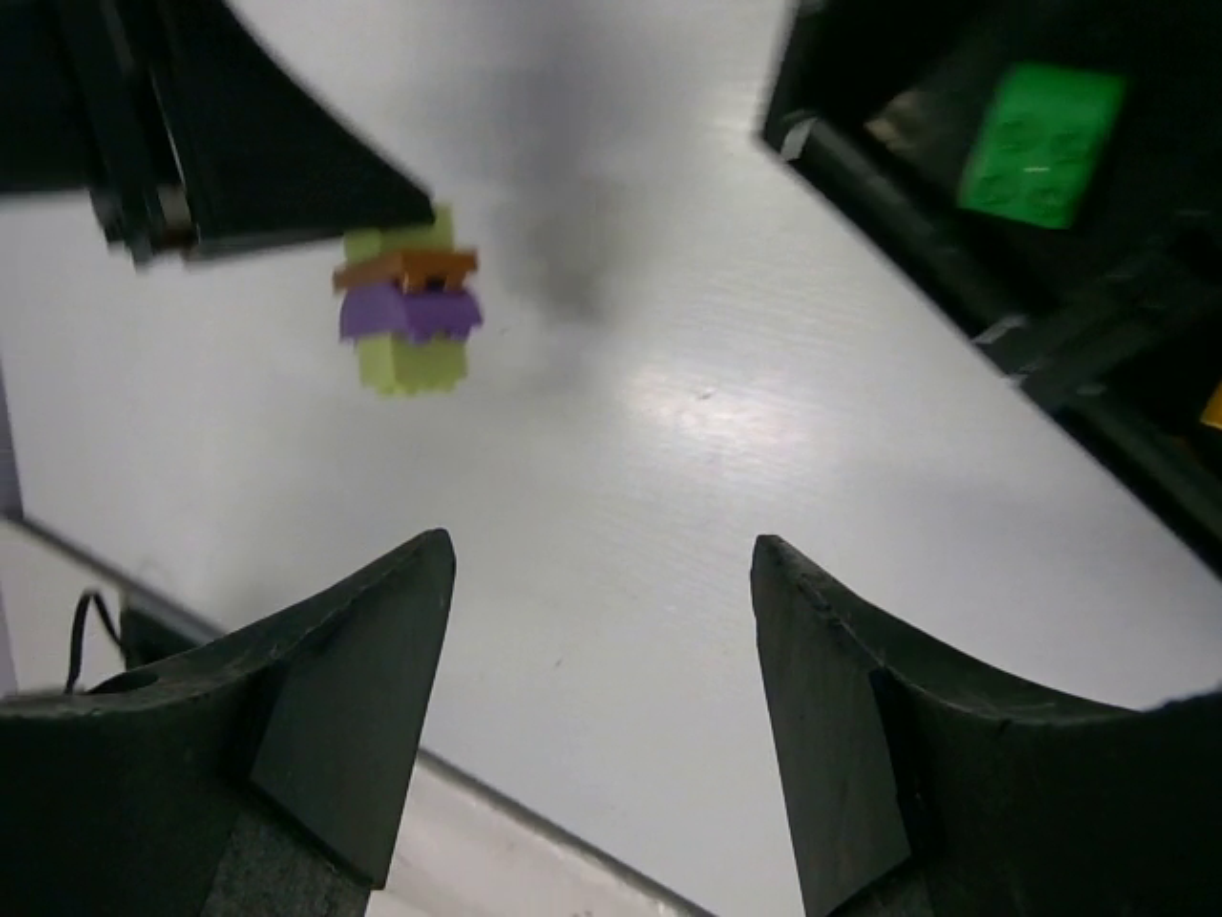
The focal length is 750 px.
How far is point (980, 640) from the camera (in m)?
0.294
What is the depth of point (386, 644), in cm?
11.2
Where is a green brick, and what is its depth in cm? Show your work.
Location: (1045, 132)
Edge pixels: (1012, 218), (1069, 69)
Apparent size = √((1069 − 1012)² + (218 − 69)²) = 160 px
Actual size ≈ 4.7 cm
Distance = focal length × actual size / apparent size = 750 × 4.7 / 160 = 22.0 cm
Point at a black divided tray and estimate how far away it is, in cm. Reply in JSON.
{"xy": [1096, 314], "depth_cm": 19.6}
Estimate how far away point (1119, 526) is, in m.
0.261
